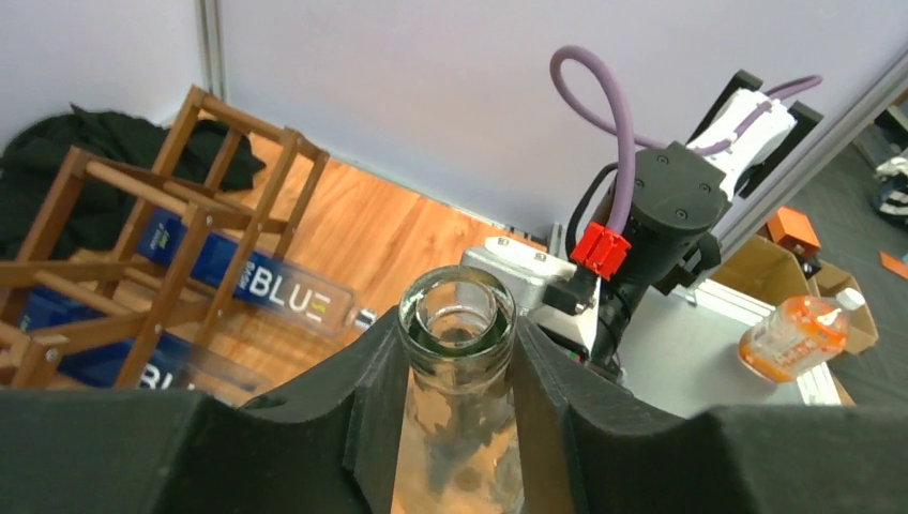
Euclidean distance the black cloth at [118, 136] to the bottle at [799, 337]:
104.7 cm
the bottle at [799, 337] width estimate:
10.8 cm
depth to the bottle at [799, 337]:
72.0 cm
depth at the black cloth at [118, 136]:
62.5 cm
